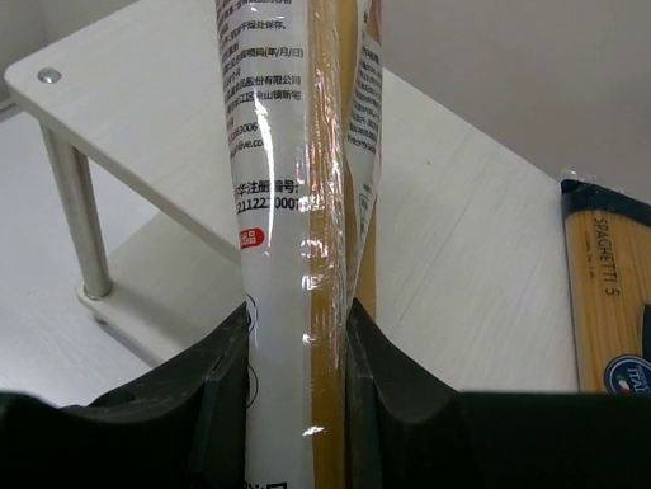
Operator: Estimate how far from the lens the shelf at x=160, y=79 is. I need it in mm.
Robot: 303
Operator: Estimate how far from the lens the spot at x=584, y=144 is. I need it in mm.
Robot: 428
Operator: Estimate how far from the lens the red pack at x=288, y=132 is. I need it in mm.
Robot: 122
